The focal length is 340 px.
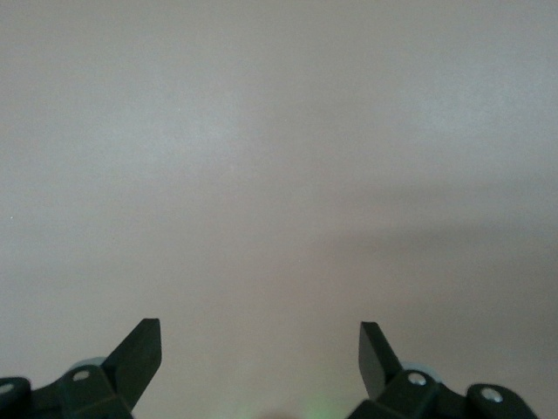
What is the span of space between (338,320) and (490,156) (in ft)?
1.32

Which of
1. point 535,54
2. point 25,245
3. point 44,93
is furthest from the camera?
point 25,245

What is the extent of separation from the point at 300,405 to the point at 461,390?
315 mm

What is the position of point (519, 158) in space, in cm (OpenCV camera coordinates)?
(41.5, -9.6, 58.5)

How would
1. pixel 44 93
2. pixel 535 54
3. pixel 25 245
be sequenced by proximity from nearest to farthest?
pixel 535 54
pixel 44 93
pixel 25 245

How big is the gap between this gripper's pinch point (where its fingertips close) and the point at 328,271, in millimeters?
478

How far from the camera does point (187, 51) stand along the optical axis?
58.5 centimetres

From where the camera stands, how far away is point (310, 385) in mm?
665

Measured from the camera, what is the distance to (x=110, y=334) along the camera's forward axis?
667 mm

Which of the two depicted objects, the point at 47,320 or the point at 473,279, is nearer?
the point at 473,279

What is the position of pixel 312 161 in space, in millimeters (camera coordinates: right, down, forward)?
(55, -91, 603)

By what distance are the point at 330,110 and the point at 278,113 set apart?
9.1 centimetres

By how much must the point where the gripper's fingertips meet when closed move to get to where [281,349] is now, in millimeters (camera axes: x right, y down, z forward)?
(9, 203, 492)

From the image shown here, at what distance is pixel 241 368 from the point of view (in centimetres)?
66.6

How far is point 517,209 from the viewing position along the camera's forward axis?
1.961 feet

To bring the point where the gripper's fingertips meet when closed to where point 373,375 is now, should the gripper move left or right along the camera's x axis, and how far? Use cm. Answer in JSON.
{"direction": "right", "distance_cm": 4.6}

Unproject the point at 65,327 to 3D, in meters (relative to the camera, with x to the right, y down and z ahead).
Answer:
(-0.431, 0.228, 0.668)

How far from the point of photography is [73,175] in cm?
62.5

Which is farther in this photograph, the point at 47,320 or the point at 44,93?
the point at 47,320

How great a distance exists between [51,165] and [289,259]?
0.48m

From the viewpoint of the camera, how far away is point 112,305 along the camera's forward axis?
65.9 centimetres

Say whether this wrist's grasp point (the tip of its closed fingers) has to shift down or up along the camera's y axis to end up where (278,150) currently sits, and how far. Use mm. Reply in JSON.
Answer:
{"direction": "up", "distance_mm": 174}

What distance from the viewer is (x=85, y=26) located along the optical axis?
58.6 centimetres

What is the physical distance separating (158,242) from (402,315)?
48.1cm

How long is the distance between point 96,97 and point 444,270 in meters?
0.71

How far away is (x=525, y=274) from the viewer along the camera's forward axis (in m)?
0.61
